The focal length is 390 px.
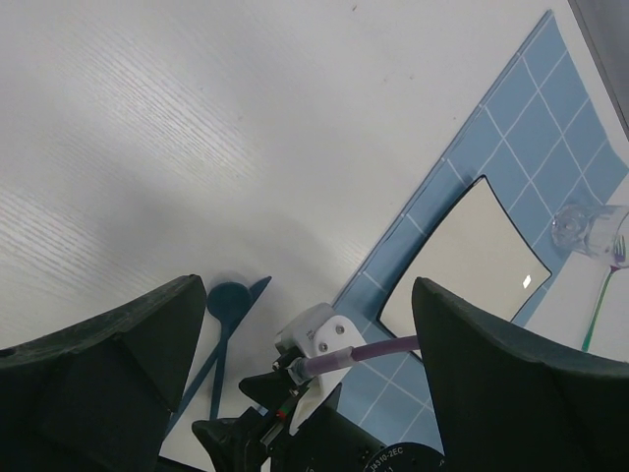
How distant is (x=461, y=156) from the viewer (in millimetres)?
454

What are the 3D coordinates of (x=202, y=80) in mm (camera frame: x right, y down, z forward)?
(-96, -132, 316)

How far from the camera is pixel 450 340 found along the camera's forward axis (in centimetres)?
10.6

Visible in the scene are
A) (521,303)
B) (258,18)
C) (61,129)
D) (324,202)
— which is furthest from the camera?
(521,303)

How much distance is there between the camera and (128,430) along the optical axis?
92 millimetres

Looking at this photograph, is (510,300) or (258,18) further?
(510,300)

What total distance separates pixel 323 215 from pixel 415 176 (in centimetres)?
12.0

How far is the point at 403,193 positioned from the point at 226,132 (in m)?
0.203

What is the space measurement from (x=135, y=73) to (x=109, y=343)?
0.276 metres

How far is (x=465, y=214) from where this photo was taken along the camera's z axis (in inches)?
17.98

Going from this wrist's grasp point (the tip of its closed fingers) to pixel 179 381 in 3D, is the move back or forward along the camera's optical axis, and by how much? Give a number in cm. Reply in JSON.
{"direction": "back", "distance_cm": 2.5}

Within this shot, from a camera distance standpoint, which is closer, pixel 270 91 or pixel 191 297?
pixel 191 297

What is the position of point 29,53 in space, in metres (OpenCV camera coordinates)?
(-0.201, -0.129, 0.265)

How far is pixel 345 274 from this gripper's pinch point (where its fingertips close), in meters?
0.272

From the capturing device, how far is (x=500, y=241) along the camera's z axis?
495 millimetres

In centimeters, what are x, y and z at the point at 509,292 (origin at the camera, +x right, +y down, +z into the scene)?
(26.2, 7.3, 52.5)

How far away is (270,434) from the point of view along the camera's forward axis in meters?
0.251

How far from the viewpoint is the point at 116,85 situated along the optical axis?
0.952ft

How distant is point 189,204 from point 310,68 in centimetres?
16.5

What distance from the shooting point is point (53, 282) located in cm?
30.0

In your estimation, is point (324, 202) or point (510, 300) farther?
point (510, 300)

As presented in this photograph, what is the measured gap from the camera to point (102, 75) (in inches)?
11.22

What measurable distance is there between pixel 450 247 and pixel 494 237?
0.074 metres

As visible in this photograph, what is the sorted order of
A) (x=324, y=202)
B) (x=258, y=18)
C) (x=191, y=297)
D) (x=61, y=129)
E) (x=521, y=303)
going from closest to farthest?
(x=191, y=297) → (x=61, y=129) → (x=258, y=18) → (x=324, y=202) → (x=521, y=303)

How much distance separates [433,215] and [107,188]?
0.340 metres

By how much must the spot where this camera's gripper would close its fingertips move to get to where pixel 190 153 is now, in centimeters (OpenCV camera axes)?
(-10.4, -8.9, 17.4)

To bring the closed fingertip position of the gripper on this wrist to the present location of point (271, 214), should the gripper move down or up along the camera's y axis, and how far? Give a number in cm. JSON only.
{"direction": "up", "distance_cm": 4.0}
